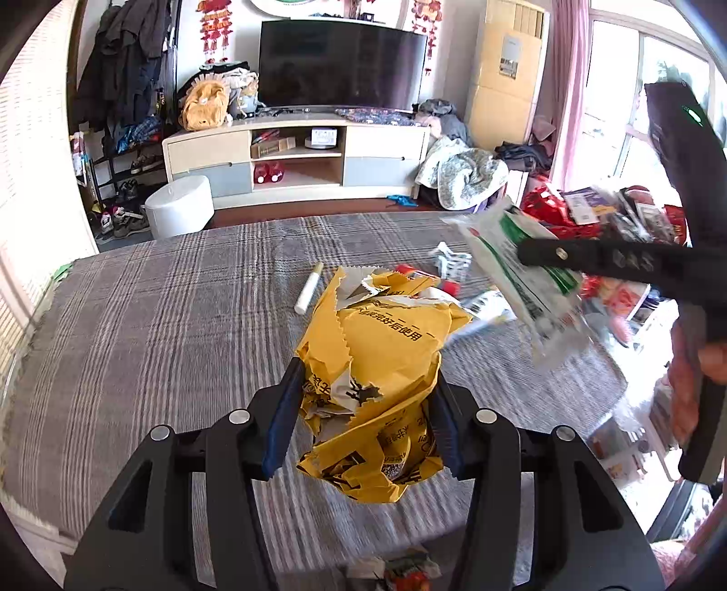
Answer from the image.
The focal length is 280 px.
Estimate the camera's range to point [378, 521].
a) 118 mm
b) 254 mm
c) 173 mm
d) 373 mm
c)
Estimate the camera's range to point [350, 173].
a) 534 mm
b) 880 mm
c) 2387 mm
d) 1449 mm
d)
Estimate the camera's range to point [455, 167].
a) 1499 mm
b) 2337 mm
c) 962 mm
a)
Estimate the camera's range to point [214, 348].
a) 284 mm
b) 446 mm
a)
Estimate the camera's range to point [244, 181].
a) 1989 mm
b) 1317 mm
b)
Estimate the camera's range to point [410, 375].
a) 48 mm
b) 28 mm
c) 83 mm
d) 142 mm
c)
